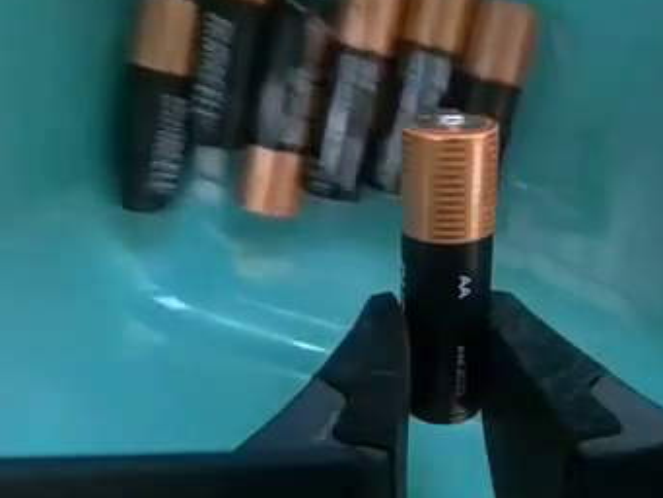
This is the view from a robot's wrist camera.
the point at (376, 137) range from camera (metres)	0.14
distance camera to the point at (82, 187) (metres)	0.15
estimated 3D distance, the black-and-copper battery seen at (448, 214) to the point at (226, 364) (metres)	0.10
